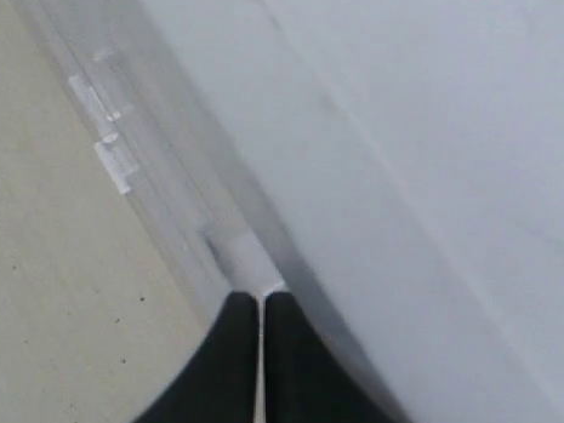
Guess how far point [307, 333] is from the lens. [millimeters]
about 99 millimeters
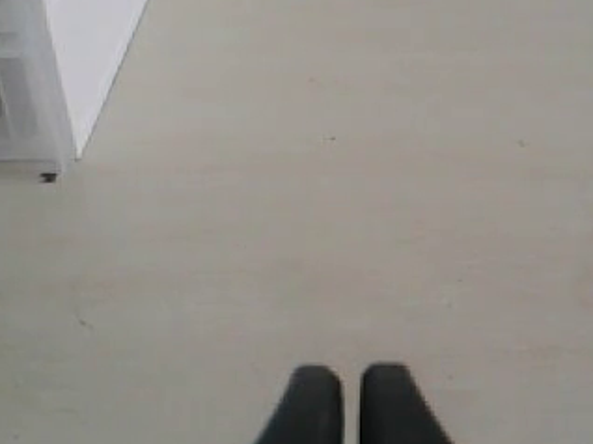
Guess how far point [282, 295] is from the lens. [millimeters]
about 405 millimeters
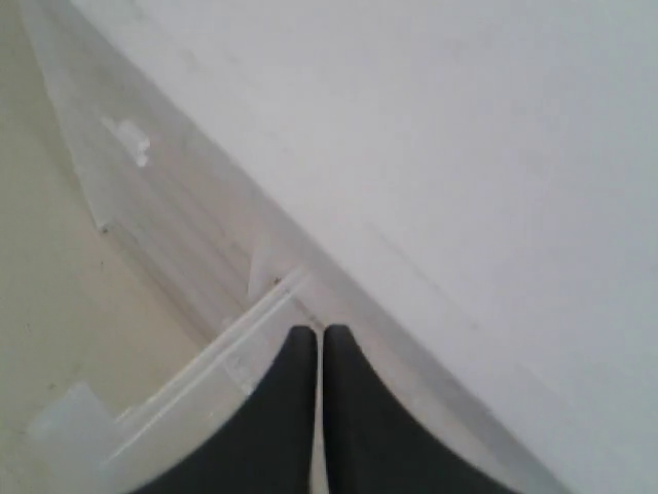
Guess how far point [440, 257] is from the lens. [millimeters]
about 173 millimeters
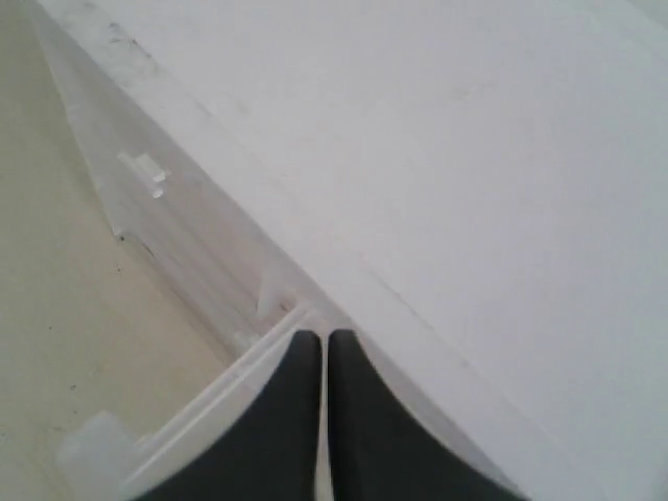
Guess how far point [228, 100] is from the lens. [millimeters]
about 223 millimeters
